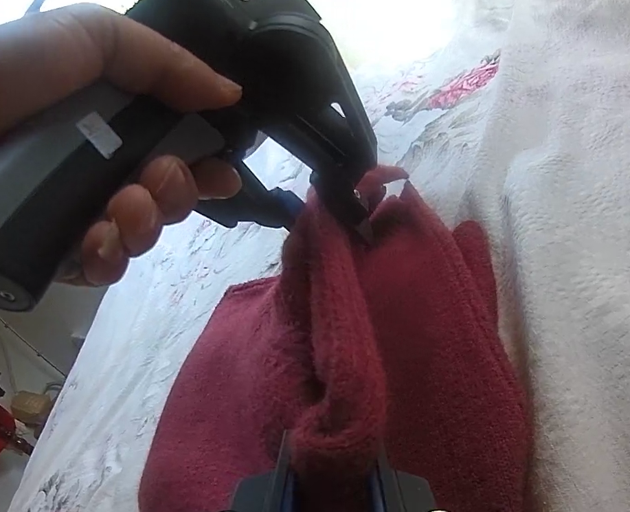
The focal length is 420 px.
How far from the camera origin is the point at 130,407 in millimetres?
572

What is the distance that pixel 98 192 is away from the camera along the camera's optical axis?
0.105m

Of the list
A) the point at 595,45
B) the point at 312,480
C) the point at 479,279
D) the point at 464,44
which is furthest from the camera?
the point at 464,44

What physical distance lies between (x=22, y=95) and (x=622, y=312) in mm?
222

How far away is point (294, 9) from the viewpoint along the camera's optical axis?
0.525 feet

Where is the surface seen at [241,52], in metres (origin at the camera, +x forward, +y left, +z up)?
(0.142, 0.027, 0.076)

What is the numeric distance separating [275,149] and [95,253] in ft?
3.561

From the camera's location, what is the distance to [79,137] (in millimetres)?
102

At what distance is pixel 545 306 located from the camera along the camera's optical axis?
0.179 m

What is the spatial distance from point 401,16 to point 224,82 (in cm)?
171.1

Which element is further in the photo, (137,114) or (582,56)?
(582,56)

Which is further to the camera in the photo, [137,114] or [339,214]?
[339,214]

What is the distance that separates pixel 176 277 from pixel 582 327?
909mm

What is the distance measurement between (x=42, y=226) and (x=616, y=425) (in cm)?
19.0

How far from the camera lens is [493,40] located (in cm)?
56.4

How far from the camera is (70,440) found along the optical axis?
69.1 centimetres

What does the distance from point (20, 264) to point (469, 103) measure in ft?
1.542

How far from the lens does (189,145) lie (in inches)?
5.68

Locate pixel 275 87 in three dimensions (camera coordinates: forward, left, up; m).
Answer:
(0.158, 0.016, 0.067)

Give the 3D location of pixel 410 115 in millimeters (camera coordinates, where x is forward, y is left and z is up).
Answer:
(567, -131, 203)

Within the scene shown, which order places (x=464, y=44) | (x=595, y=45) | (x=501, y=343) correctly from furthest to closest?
(x=464, y=44) → (x=595, y=45) → (x=501, y=343)

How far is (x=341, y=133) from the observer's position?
0.192 metres
